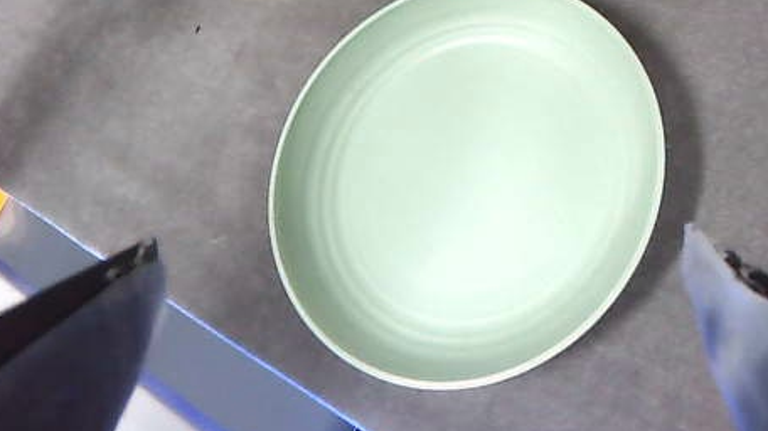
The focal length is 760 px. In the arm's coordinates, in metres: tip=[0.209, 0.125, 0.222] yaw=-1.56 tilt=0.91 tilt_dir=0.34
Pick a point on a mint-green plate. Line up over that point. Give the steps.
Mint-green plate: pixel (465, 182)
Where the gripper would land: (632, 400)
Error right in the image: about -0.068 m
Error up in the image: about 0.103 m
Image right, in the arm's axes = (cos(yaw), sin(yaw)) = (cos(-1.56), sin(-1.56)) = (0.011, -1.000)
Image up, in the arm's axes = (-sin(yaw), cos(yaw)) = (1.000, 0.011)
Move = error right * image right + error up * image up = -0.068 * (0.011, -1.000) + 0.103 * (1.000, 0.011) = (0.102, 0.069) m
Goal = tip + move = (0.209, 0.125) + (0.102, 0.069) = (0.311, 0.194) m
Length of the move = sqrt(0.102^2 + 0.069^2) = 0.123 m
Lined up before moving (within 0.02 m)? 0.123 >= 0.02, so no
